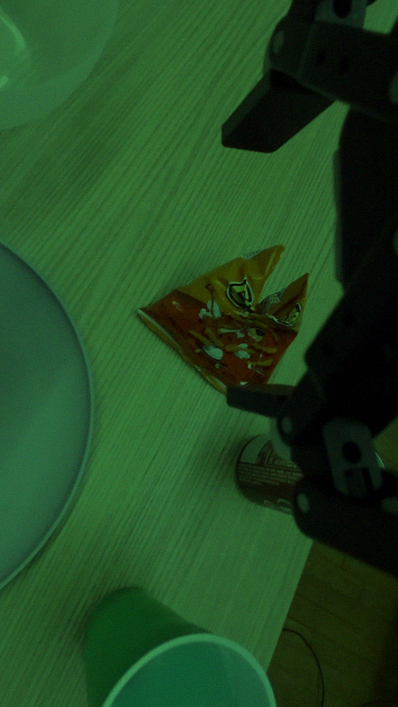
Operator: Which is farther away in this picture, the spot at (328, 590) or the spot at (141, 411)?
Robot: The spot at (328, 590), it's more distant.
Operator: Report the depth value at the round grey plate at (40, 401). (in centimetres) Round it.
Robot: Looks like 30 centimeters.
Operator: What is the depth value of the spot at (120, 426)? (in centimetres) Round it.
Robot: Its depth is about 32 centimeters.
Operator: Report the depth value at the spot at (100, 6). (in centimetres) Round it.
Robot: The camera is 28 centimeters from the spot at (100, 6).
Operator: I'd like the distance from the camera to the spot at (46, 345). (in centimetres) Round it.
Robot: 30 centimeters or so.
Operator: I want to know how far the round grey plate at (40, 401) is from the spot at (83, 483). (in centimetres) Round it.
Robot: I'd say 7 centimeters.
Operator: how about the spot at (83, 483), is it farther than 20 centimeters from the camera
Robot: Yes
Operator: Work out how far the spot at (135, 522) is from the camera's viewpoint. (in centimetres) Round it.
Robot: About 32 centimeters.
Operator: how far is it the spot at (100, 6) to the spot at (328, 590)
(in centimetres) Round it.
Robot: About 134 centimeters, straight-line.
